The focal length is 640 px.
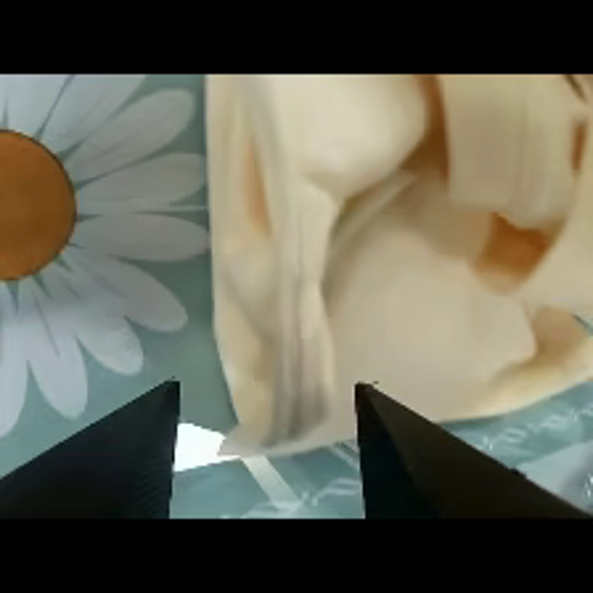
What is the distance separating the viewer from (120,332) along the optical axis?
0.608 ft

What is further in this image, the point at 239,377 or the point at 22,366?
the point at 239,377

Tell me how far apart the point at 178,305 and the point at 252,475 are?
0.07 meters

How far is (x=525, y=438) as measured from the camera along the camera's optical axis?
1.083ft

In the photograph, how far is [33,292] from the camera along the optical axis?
168 mm

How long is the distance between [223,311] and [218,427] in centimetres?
4.2

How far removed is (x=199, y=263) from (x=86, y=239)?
0.04 metres

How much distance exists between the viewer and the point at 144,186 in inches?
7.00

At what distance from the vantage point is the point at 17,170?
0.16 metres

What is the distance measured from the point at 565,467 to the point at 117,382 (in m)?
0.28

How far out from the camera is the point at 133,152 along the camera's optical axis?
0.571 ft

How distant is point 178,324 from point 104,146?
57mm

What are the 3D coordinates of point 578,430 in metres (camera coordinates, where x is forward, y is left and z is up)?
(0.359, -0.170, -0.070)

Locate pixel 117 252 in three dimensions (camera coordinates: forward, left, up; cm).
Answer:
(17.8, 4.4, 1.5)

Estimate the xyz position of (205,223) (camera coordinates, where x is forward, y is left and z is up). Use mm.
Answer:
(191, 21, 25)

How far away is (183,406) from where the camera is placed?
0.20 metres

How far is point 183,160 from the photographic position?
7.19 inches

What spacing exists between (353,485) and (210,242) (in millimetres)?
126

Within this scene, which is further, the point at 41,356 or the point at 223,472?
the point at 223,472

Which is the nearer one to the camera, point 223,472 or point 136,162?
point 136,162

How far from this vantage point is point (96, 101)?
16.6 cm
